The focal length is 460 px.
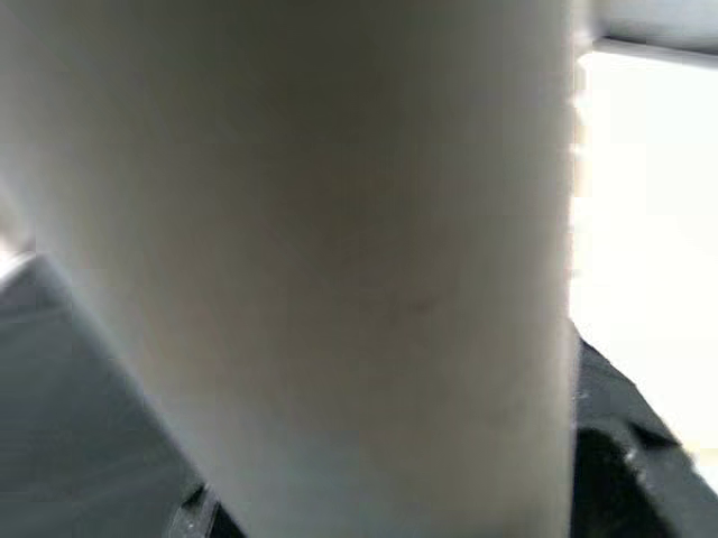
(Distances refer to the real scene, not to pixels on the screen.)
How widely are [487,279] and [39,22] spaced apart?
0.159 feet

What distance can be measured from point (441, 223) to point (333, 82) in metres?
0.018

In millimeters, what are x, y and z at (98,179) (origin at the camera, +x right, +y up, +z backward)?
(-26, 8, -44)

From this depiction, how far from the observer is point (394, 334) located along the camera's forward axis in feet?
0.166

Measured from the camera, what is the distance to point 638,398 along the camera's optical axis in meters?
0.067

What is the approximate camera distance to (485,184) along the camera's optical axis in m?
0.047

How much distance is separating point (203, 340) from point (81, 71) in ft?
0.096

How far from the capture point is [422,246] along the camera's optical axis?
4.7 cm

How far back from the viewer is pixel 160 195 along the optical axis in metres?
0.044

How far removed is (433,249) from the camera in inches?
1.88

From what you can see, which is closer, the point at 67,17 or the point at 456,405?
the point at 67,17

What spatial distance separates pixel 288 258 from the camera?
0.046 meters

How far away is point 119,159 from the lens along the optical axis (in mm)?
43

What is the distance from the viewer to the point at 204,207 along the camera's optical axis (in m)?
0.044

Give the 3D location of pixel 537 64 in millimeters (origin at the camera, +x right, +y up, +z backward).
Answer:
(18, 20, -45)

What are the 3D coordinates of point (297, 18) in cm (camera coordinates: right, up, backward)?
(-0.5, 2.1, -3.8)

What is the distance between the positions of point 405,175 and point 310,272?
1.4cm
